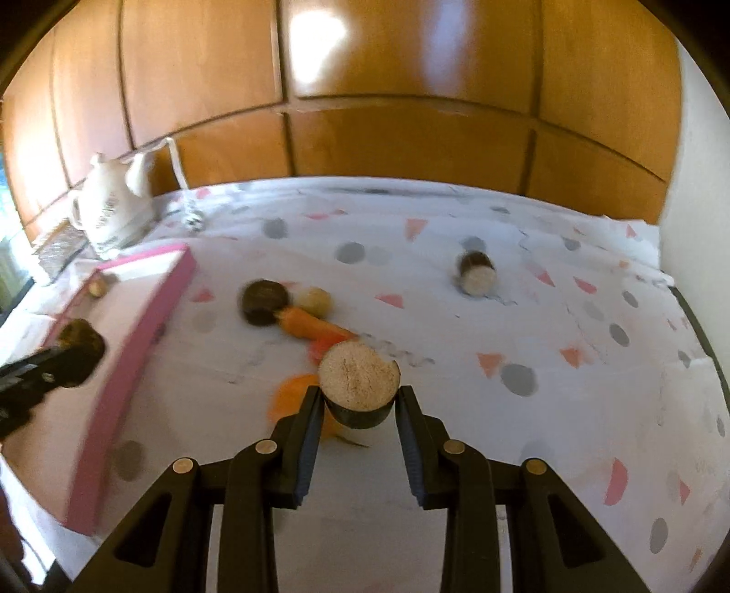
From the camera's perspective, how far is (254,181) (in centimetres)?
39.6

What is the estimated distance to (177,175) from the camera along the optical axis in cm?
30.2

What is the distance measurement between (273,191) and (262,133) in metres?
0.107

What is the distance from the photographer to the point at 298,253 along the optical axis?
0.291 m

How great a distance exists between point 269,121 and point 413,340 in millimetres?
407

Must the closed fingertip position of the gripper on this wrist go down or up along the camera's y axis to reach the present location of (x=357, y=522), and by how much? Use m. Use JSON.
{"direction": "down", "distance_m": 0.068}

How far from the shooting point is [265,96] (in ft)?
1.048

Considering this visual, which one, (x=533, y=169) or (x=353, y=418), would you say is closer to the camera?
(x=353, y=418)

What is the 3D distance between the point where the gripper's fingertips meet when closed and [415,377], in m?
0.065

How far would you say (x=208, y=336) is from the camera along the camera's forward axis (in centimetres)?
20.7

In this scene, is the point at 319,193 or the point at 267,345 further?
the point at 319,193

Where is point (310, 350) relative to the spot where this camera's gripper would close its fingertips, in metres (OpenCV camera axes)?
(-0.033, -0.016, 0.052)

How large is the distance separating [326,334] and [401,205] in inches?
9.84

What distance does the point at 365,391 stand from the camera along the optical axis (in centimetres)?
10.3

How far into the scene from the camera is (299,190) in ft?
1.348

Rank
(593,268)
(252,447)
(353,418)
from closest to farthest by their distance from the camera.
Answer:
(252,447), (353,418), (593,268)

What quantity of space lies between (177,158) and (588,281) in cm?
58.5

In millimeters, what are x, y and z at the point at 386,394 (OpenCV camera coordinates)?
(10, 29, 103)

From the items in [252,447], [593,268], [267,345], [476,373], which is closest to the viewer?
[252,447]

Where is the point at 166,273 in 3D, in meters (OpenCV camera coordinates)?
(-0.183, -0.043, 0.220)

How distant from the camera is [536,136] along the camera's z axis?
302 mm

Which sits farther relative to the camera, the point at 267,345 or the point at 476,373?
the point at 267,345

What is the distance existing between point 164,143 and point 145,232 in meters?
0.182

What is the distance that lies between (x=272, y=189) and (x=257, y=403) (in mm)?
363

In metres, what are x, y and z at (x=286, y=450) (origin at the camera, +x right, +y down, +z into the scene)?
(-0.022, 0.039, 0.075)

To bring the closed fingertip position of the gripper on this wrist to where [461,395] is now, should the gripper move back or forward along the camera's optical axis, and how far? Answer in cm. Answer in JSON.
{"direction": "forward", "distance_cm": 4.1}

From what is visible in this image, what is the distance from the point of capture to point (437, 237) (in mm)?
291
